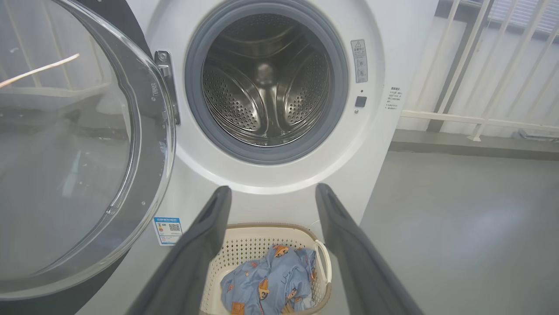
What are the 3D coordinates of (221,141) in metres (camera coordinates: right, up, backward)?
(-0.126, 0.024, -0.474)

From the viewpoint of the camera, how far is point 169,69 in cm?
38.5

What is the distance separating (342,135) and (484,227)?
783mm

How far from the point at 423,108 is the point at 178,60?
152.9 cm

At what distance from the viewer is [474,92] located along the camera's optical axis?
4.339ft

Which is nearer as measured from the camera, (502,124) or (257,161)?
(257,161)

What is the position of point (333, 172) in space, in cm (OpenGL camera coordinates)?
(13.1, -4.7, -52.0)

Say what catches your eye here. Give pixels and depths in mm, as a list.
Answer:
- basket [244,250]: 564 mm

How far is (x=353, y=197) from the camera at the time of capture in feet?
1.852

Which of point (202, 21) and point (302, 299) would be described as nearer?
point (202, 21)

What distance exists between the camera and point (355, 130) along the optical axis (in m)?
0.486

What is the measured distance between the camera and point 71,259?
19.0 cm

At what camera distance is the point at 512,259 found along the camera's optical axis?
2.204 ft

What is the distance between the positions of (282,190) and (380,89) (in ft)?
1.033

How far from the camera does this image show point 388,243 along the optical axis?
695 mm

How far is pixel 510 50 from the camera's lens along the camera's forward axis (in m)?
1.188

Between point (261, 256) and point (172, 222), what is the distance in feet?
0.812
